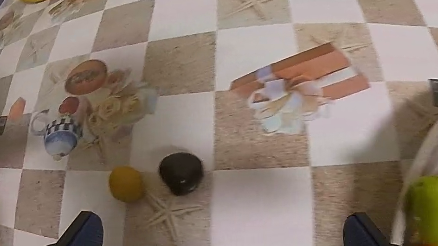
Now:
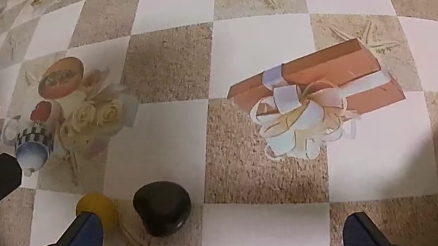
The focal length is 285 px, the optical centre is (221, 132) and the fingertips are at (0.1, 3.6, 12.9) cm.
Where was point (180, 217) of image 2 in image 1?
[194, 181]
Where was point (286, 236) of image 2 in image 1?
[278, 192]
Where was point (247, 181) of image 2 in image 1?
[246, 152]
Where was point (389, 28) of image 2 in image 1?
[359, 33]
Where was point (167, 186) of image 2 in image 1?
[185, 156]
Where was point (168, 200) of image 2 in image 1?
[186, 166]
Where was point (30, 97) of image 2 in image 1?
[57, 93]
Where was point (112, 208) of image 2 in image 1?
[138, 178]
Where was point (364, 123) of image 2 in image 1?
[337, 106]
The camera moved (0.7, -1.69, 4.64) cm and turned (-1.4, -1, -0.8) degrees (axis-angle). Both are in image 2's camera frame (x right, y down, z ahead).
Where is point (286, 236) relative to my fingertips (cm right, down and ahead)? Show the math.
In image 1: (278, 192)
Lens distortion: too large to triangulate
Estimated depth ≈ 13.5 cm
Right of the camera ≈ 3.3 cm
Down from the camera ≈ 5.2 cm
From the fingertips = (right, down, depth) - fingertips = (3.3, 5.2, 13.5) - (0.1, 3.6, 12.9) = (3.2, 1.6, 0.6) cm
Between the fingers? maybe
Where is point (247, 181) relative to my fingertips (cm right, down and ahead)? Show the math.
In image 1: (246, 152)
Lens distortion: small
Without the rotation = (246, 152) rotated by (1.4, 1, 0.8) degrees = (251, 145)
Disparity in y = 145 - 181 = -36 px
Pixels from centre = 145 - 132 = 13 px
Depth = (focal length · move down - pixels from centre · move ahead) / disparity = (285 · (-1.69) - 13 · 4.64) / (-36) = (-481.65 - 60.32) / (-36) = -541.97 / (-36) = 15.1 cm
Right of the camera = (x - centre x) · depth / focal length = (247 - 221) · 15.1 / 285 = 1.4 cm
Down from the camera = (y - centre y) · depth / focal length = (181 - 132) · 15.1 / 285 = 2.6 cm
From the fingertips = (right, down, depth) - fingertips = (1.4, 2.6, 15.1) - (0.1, 3.6, 12.9) = (1.3, -1.0, 2.2) cm
Between the fingers? no
